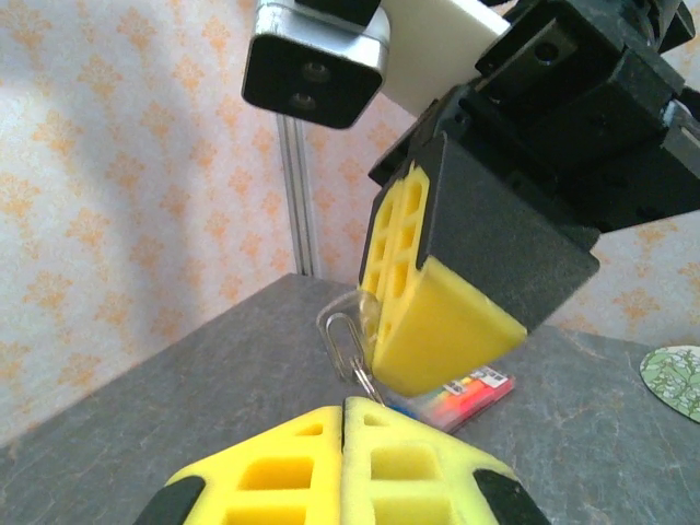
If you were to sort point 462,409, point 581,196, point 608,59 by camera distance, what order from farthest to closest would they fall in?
point 462,409 → point 581,196 → point 608,59

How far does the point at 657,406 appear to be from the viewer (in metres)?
0.499

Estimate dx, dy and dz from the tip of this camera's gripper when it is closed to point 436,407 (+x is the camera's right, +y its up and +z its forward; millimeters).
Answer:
(107, -134, 408)

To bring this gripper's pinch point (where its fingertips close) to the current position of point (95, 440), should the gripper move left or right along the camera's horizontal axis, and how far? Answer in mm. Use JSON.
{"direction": "left", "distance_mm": 303}

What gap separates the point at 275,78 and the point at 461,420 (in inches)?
17.93

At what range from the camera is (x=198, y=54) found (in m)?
0.681

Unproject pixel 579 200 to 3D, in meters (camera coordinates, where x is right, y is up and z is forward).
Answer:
(0.070, 0.019, 0.128)

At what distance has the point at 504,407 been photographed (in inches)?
20.29

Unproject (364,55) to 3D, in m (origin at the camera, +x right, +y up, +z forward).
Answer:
(0.006, 0.059, 0.122)

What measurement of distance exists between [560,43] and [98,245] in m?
0.633

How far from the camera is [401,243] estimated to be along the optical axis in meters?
0.124

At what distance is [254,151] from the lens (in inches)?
32.07

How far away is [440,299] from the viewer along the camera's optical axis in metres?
0.105

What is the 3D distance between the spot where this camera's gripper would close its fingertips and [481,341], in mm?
40

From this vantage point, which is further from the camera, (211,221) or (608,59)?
(211,221)

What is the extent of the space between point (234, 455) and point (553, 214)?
106 mm

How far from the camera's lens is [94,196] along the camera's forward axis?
22.99 inches

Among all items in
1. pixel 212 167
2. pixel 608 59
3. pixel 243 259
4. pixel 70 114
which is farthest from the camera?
pixel 243 259

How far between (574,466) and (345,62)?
0.468 meters

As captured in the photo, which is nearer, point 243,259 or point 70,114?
point 70,114

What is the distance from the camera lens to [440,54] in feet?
0.437

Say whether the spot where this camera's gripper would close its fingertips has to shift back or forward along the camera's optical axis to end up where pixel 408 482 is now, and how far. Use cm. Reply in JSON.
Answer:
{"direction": "back", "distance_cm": 3.2}

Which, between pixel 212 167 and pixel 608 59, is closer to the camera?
pixel 608 59

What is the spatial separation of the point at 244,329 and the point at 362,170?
1.209 ft

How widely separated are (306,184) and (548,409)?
2.001 ft

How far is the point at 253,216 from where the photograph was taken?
0.838 meters

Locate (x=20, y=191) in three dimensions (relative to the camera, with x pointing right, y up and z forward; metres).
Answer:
(-0.389, 0.086, 0.510)
